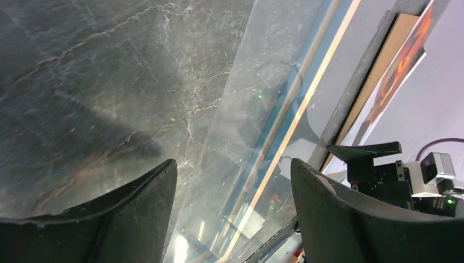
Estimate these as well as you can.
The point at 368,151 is 0.06 metres above the work surface.
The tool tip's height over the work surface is 0.03 metres.
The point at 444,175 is 0.16 metres above the work surface.
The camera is 0.10 metres above the work surface.
